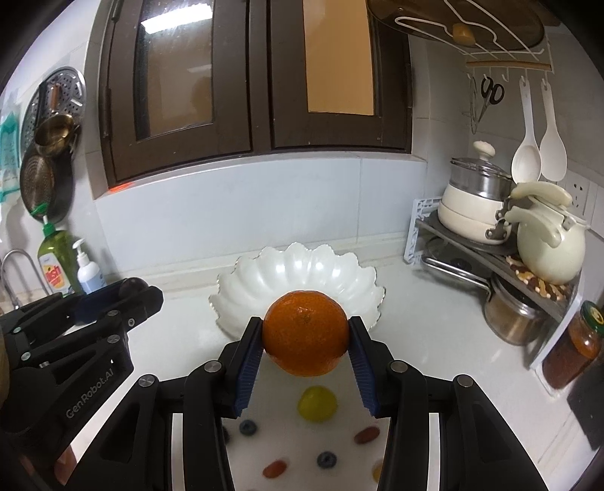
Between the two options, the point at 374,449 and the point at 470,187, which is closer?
the point at 374,449

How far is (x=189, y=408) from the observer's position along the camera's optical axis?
5.2 centimetres

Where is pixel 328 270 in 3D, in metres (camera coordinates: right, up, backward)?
(0.047, -0.022, -0.472)

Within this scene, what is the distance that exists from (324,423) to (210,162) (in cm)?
50.7

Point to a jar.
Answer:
(578, 348)

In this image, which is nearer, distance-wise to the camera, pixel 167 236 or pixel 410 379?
pixel 410 379

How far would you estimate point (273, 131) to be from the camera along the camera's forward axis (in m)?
0.445

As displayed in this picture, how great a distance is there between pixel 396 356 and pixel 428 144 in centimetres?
48.1

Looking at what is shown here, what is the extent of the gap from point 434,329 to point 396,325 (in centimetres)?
7.4

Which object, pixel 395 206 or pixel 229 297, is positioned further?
pixel 395 206

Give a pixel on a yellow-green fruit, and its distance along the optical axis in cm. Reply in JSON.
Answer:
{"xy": [316, 402], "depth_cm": 23.0}

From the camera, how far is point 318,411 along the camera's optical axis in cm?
22.5

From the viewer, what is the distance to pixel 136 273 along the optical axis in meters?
0.450

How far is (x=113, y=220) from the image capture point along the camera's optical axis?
375 mm

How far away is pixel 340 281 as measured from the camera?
1.480 ft

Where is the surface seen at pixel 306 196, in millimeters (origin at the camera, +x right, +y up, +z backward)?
(2, 130, -465)

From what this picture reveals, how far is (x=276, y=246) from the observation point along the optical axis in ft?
1.662

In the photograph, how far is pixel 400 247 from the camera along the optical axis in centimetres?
57.2

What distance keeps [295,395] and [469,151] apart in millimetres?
706

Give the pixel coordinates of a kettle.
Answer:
(547, 242)
